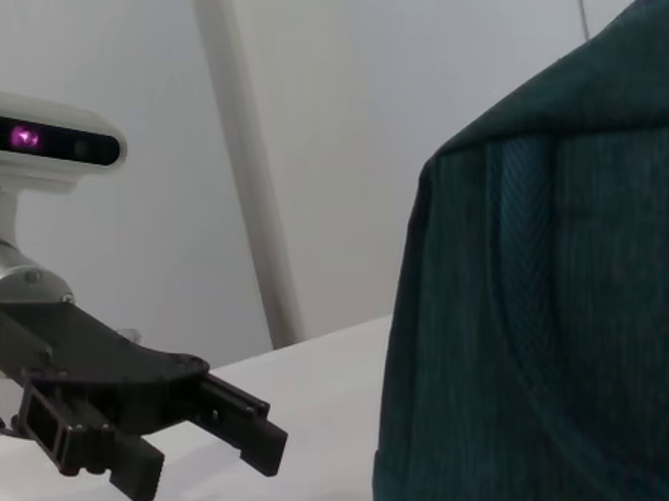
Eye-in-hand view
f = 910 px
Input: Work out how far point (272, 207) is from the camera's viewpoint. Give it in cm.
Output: About 134.3 centimeters.
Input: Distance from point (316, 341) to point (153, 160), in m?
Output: Close to 0.665 meters.
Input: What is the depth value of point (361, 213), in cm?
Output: 109.8 centimeters or so.
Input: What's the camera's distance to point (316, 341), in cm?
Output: 82.4 centimeters from the camera.
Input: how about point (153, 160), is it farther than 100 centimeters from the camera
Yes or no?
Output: Yes.
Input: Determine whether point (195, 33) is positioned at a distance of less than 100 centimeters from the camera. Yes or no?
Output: No.
